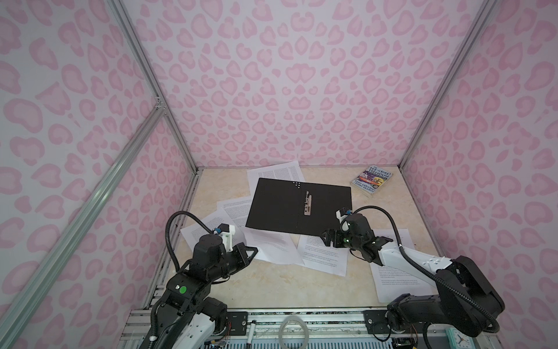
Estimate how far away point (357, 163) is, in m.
1.268
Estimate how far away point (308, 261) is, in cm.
89.3
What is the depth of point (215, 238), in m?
0.554
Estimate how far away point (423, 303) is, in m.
0.552
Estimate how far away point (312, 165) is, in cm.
126.4
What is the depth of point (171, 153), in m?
1.057
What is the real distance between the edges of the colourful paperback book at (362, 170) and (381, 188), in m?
0.147
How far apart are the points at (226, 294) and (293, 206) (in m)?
0.480
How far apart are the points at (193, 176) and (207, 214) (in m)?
0.333
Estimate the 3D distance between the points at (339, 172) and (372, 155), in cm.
21.1
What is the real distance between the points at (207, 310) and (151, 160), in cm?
63.2
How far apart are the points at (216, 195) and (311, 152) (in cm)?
55.5
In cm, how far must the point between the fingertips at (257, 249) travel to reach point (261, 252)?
1.7
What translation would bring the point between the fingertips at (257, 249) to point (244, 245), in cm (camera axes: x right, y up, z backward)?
-2.7, 3.3, 7.7
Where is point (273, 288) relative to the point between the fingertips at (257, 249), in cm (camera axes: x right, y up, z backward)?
4.7, -18.0, -11.6
